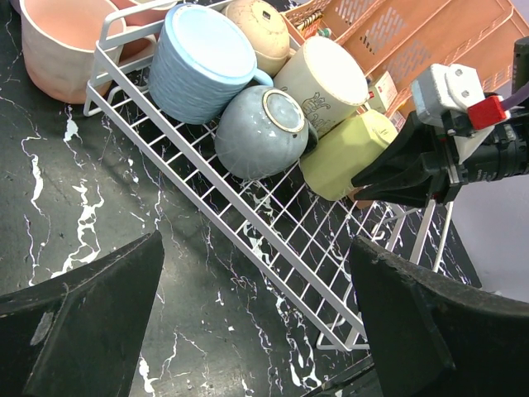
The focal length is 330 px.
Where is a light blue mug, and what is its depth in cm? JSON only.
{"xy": [204, 61], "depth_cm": 30.4}
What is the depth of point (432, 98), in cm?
24.1
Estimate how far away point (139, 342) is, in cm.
12.1
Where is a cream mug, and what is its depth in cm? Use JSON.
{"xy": [61, 29], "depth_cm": 33.2}
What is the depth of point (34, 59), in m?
0.305
